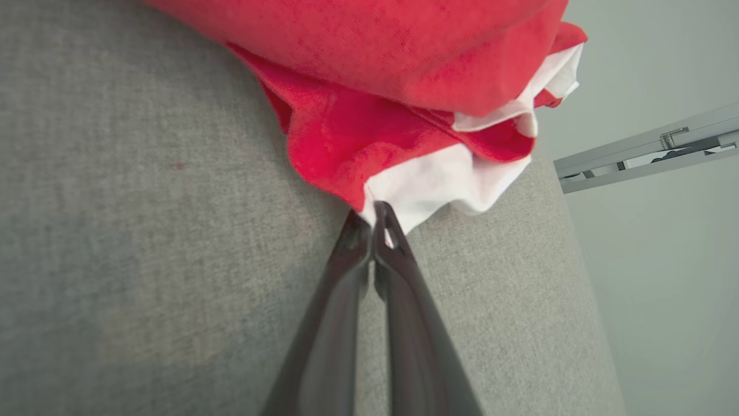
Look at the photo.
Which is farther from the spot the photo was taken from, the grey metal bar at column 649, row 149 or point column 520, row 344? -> the grey metal bar at column 649, row 149
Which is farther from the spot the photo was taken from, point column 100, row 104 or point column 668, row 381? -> point column 668, row 381
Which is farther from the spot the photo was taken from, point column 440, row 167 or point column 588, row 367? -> point column 588, row 367
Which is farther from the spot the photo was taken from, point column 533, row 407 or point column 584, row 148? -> point column 584, row 148
